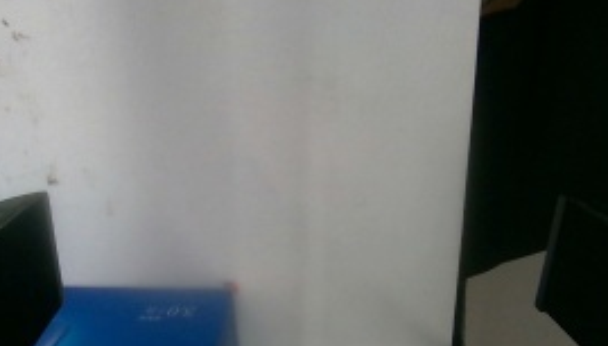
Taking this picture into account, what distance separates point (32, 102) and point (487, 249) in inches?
14.31

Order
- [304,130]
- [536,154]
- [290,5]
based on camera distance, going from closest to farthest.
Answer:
[290,5]
[304,130]
[536,154]

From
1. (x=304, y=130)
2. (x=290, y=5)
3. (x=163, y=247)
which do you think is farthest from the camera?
(x=163, y=247)

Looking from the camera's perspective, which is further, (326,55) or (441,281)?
(441,281)

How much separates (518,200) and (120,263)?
307 millimetres

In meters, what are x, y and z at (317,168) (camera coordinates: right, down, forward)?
(0.007, -0.002, 0.298)

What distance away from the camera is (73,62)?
0.279 meters

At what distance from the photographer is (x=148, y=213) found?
308 millimetres

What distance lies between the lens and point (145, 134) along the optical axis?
0.292 meters

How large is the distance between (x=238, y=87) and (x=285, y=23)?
0.044 meters

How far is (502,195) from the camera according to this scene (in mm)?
407

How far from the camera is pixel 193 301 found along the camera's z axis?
1.008 ft

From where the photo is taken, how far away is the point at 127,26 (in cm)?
27.3

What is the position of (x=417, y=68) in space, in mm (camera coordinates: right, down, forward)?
(61, -57, 281)

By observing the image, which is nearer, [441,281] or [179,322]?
[179,322]

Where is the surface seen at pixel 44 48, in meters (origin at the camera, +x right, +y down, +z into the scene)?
(-0.153, -0.073, 0.276)

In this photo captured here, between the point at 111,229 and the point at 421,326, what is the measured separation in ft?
0.707

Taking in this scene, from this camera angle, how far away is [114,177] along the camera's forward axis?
0.987 feet

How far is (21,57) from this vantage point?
278 mm

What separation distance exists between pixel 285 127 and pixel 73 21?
0.137 m

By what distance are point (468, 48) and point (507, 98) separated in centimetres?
14.3

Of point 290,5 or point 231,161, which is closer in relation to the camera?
point 290,5

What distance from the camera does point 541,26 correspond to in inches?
16.02
